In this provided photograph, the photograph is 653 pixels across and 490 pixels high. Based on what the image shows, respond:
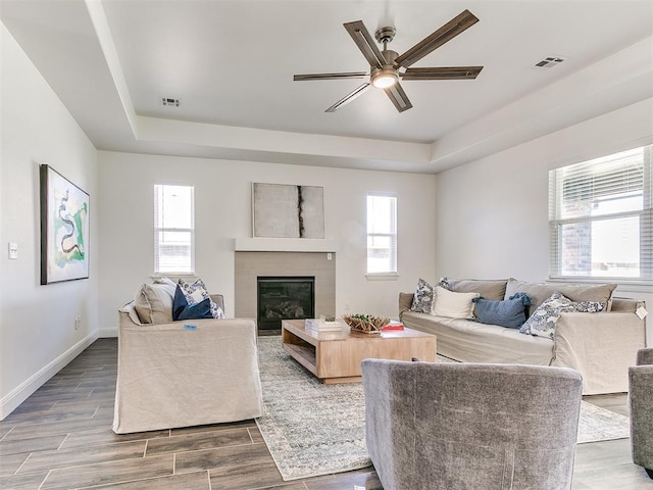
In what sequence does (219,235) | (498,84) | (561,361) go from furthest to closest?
(219,235), (498,84), (561,361)

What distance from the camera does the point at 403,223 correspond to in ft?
23.0

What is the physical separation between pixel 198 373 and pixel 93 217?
12.6 feet

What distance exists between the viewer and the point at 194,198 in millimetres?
5996

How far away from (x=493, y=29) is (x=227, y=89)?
104 inches

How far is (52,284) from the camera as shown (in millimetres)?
3684

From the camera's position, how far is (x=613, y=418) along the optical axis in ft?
9.04

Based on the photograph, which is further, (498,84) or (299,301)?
(299,301)

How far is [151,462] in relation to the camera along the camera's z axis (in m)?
2.11

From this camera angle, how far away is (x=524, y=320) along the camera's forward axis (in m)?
4.04

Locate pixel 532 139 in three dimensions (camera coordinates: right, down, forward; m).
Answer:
(2.60, -1.33, 5.05)

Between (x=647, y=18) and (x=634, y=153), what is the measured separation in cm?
139

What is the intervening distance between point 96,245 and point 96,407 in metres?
3.24

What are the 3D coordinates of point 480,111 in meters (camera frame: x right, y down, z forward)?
(1.89, -1.64, 4.93)

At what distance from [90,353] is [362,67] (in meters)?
4.34

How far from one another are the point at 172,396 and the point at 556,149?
4.81 m

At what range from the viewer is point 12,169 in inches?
114

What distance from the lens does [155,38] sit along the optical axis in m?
3.31

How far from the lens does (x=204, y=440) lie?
2.38 meters

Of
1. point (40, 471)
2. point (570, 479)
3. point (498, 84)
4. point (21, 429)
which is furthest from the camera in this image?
point (498, 84)

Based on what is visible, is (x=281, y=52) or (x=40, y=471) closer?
(x=40, y=471)

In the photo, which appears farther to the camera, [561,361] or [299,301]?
[299,301]

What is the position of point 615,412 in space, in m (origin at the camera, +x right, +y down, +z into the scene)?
(2.07, 1.20, 2.86)
